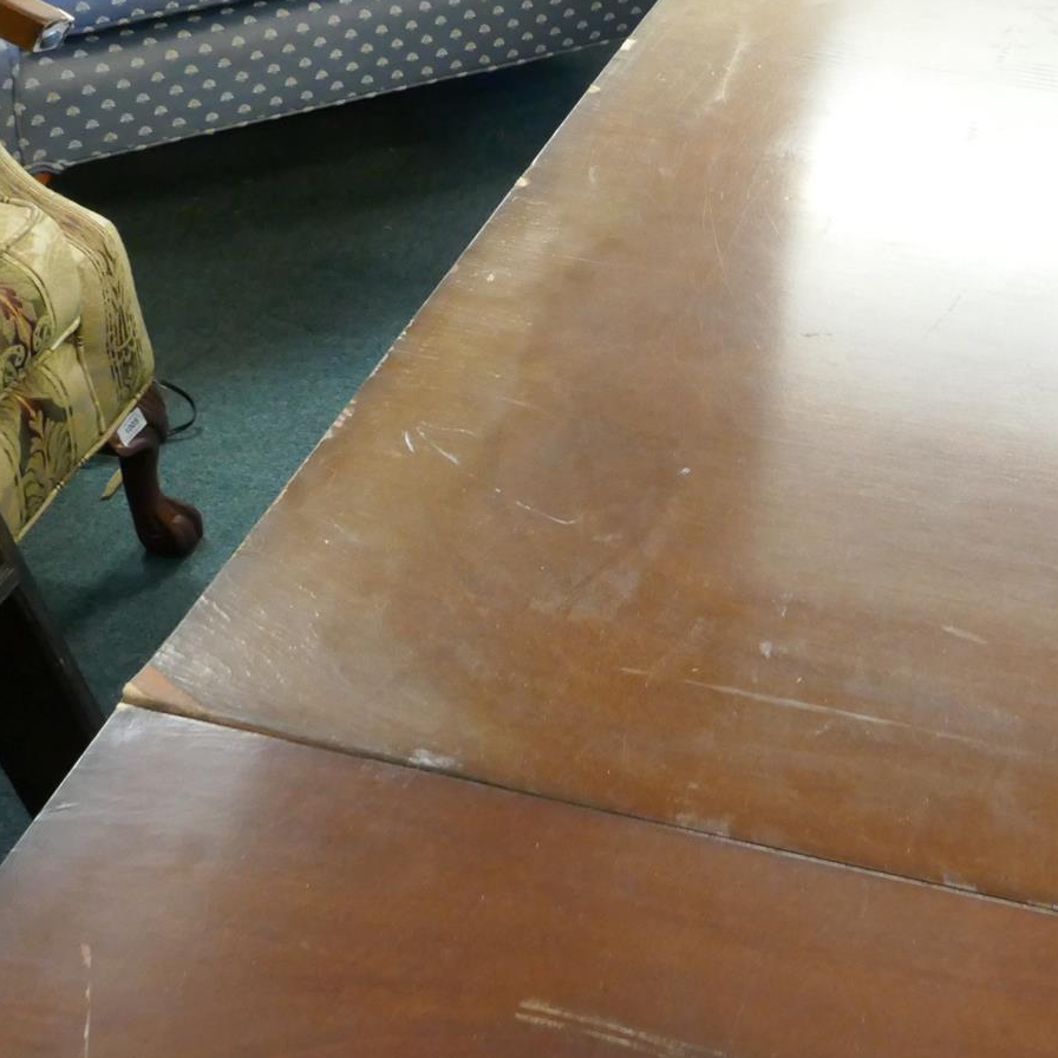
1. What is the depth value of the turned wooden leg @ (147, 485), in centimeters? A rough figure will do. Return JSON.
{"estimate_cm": 192}
